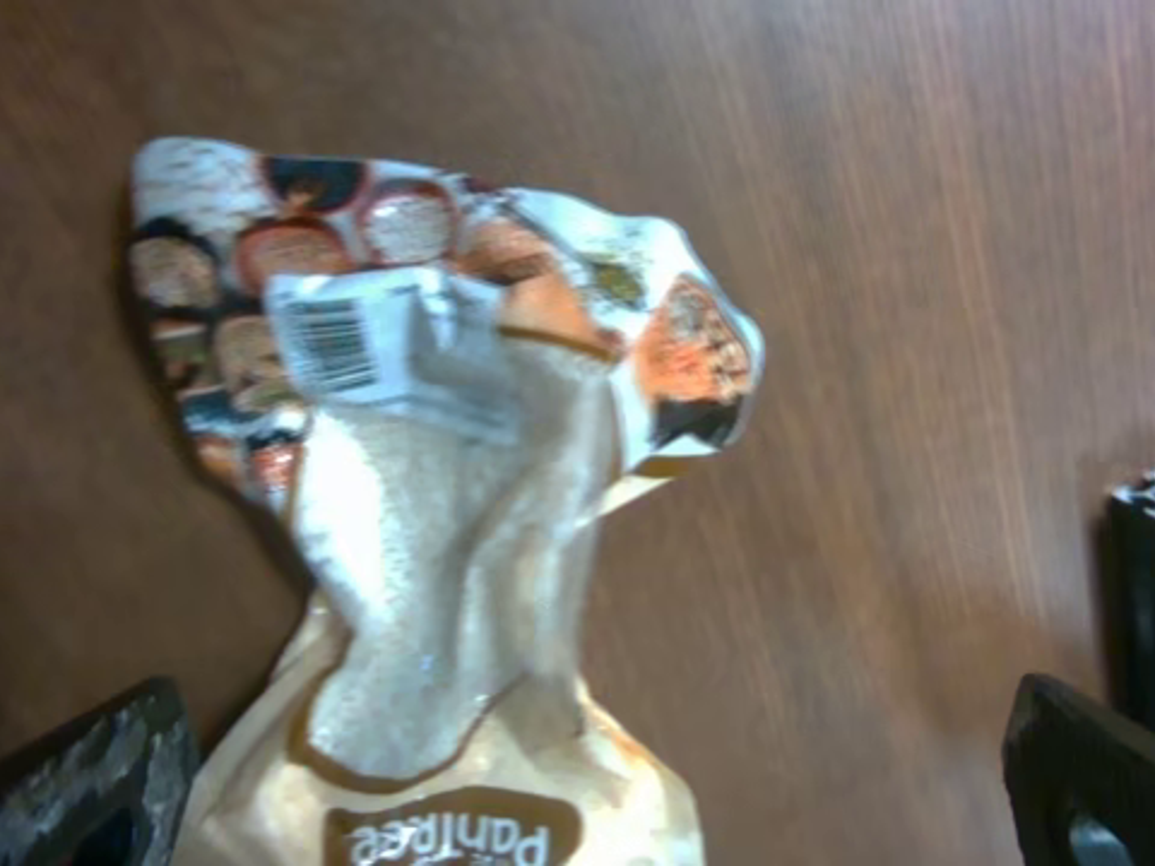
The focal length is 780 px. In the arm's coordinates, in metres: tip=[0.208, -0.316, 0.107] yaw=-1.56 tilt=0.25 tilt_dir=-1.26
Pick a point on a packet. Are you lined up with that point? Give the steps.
Packet: pixel (458, 350)
Going straight down, the gripper lands at: (518, 466)
Error right in the image ≈ -0.011 m
Error up in the image ≈ 0.026 m
Image right, in the arm's axes = (cos(yaw), sin(yaw)) = (cos(-1.56), sin(-1.56)) = (0.011, -1.000)
Image up, in the arm's axes = (-sin(yaw), cos(yaw)) = (1.000, 0.011)
Move = error right × image right + error up × image up = -0.011 × (0.011, -1.000) + 0.026 × (1.000, 0.011) = (0.026, 0.011) m
Goal = tip + move = (0.208, -0.316) + (0.026, 0.011) = (0.234, -0.305) m
Length of the move = √(0.026² + 0.011²) = 0.028 m
Lined up (within 0.02 m)? 0.028 ≥ 0.02, so no
